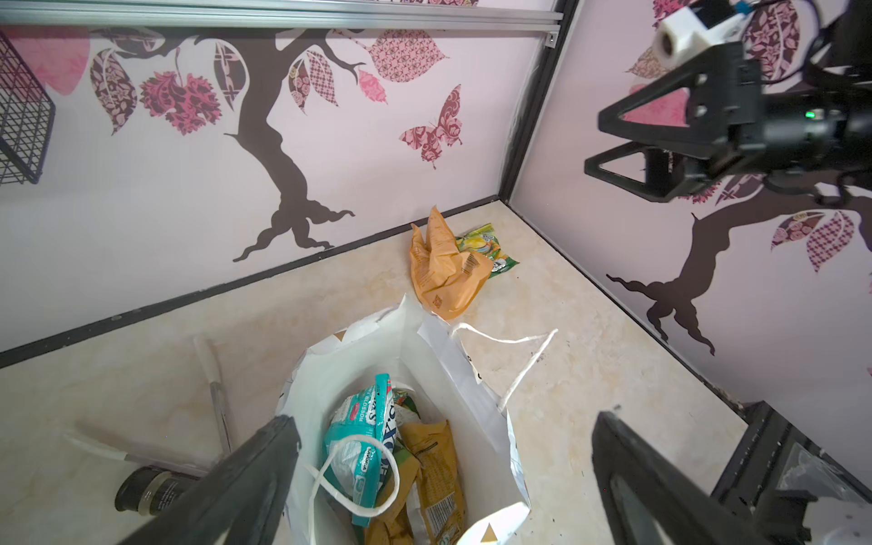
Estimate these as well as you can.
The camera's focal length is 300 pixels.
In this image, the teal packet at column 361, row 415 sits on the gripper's left.
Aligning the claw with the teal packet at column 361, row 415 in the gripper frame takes 3.4 inches left and 8.5 inches down.
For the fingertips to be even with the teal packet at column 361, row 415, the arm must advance 6.9 inches.
